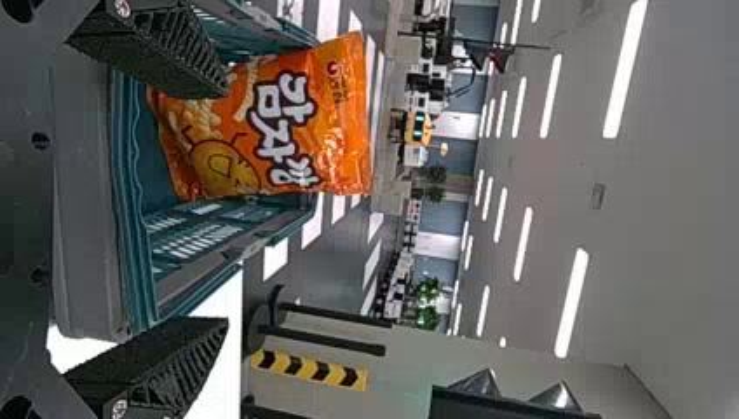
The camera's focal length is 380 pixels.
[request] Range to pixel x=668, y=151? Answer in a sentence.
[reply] The distance from the camera to pixel x=668, y=151 is 2.716 m.
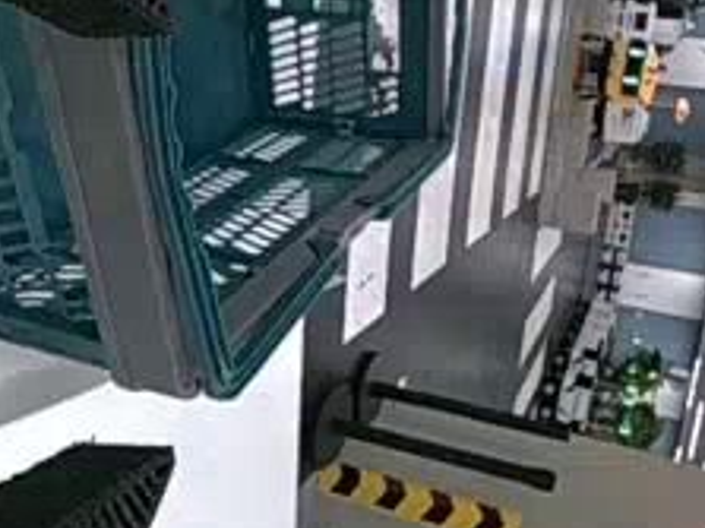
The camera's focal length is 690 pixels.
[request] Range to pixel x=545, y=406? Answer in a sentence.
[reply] The distance from the camera to pixel x=545, y=406 is 9.009 m.
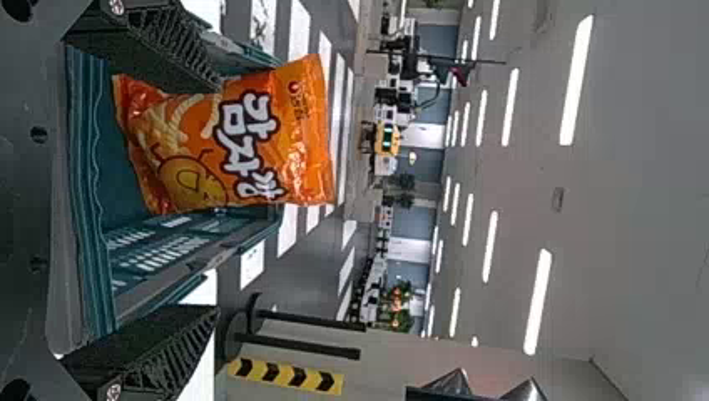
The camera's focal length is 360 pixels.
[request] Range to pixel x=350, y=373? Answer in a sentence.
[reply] The distance from the camera to pixel x=350, y=373 is 2.476 m.
